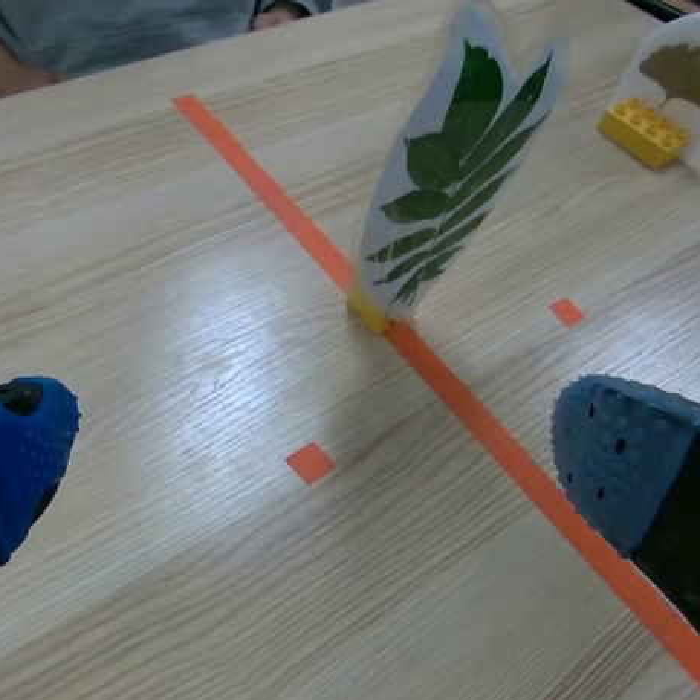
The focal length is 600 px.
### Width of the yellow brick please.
4.0 centimetres.

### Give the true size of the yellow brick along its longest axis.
6.7 centimetres.

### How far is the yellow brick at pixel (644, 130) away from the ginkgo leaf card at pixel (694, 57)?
5.5 centimetres.

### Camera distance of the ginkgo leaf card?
44.7 centimetres.

